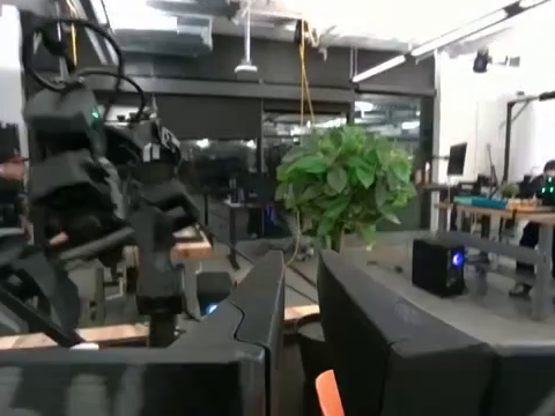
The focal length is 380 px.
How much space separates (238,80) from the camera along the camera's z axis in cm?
462.3

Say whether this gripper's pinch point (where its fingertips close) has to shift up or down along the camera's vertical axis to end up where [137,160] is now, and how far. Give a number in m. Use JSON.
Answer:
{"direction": "up", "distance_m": 0.078}

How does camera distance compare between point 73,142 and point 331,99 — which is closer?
point 73,142

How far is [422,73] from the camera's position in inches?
190.57

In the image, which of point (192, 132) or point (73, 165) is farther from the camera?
point (192, 132)

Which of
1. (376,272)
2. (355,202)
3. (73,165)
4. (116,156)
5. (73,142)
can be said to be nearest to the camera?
(73,165)

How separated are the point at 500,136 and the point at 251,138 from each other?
2.851m

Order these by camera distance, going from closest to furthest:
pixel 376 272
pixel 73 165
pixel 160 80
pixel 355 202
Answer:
pixel 73 165 → pixel 355 202 → pixel 376 272 → pixel 160 80

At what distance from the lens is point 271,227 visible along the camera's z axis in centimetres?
454.5

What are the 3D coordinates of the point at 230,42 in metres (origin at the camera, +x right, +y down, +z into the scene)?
(-0.576, -2.030, 4.561)

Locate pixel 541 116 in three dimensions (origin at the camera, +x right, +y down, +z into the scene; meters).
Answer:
(2.727, -0.950, 3.884)

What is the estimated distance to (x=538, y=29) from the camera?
390.4 cm

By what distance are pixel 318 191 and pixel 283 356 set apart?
0.364m

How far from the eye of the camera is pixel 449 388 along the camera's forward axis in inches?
1.72

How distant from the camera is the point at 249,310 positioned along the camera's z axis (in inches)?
2.75

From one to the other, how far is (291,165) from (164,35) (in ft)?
13.496

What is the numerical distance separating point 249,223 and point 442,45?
9.816 feet

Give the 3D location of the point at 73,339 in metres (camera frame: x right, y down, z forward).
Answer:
(-0.369, 0.237, 0.672)

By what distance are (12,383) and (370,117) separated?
5160 millimetres

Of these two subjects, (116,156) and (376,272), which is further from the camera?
(376,272)

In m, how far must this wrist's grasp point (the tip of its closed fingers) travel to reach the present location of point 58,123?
0.335

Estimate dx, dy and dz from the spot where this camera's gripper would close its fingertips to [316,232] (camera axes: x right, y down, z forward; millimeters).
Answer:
(51, 21, 477)

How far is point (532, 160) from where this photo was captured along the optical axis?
13.022ft

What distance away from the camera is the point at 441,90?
4597 mm

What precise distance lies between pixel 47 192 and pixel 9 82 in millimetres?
4118

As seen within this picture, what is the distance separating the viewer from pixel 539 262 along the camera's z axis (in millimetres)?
2842

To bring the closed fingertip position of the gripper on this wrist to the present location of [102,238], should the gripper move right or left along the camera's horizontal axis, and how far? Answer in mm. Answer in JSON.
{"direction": "left", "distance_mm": 177}
